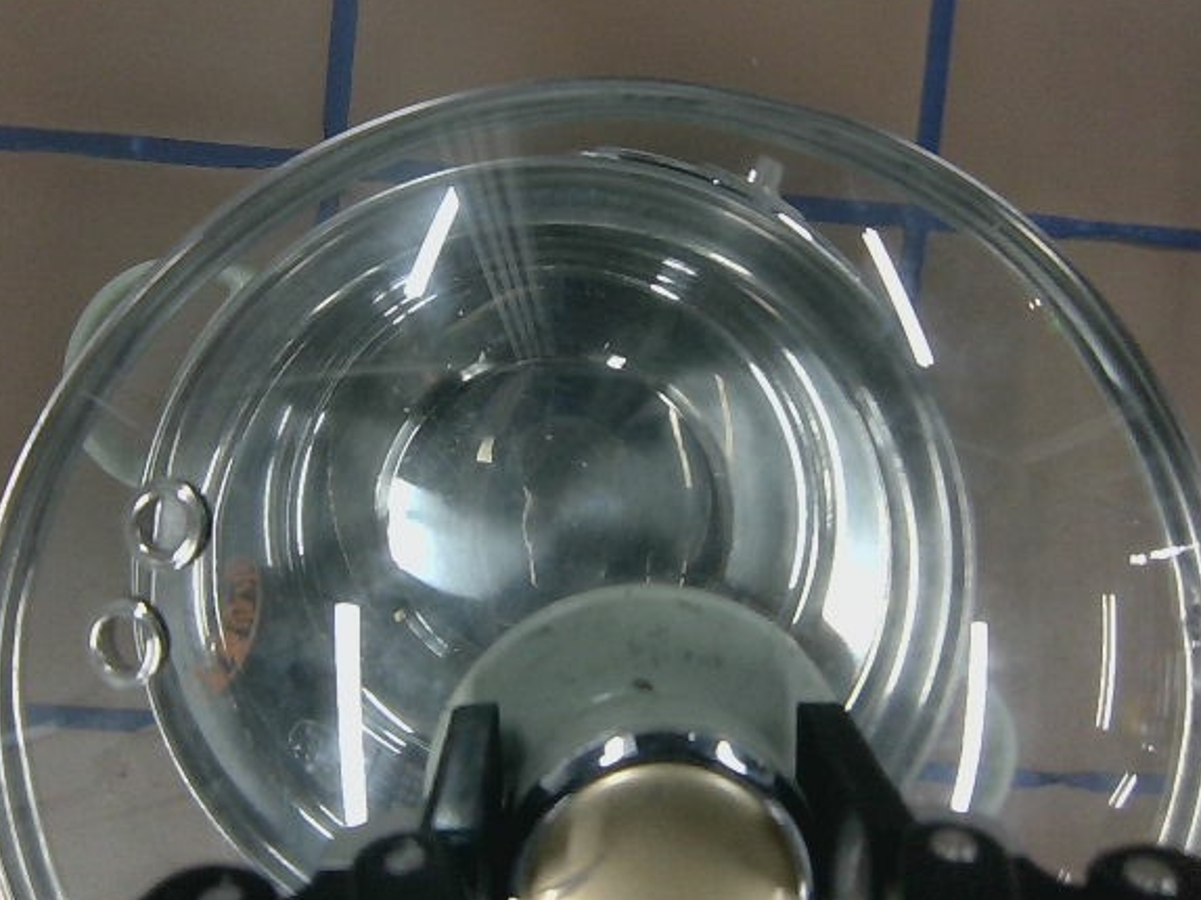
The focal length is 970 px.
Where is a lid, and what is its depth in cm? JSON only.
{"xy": [536, 344], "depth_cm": 26.1}
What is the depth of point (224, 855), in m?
0.222
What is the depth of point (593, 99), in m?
0.203
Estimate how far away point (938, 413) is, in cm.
24.3
